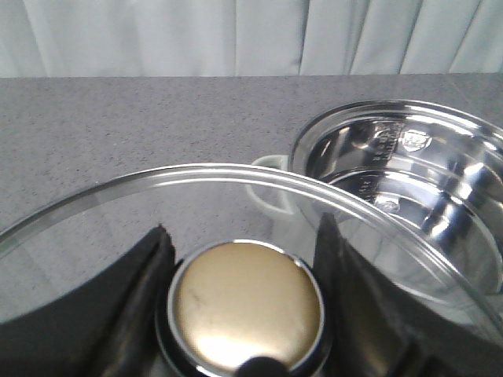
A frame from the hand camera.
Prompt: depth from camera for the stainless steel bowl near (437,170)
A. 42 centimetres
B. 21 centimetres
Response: A.

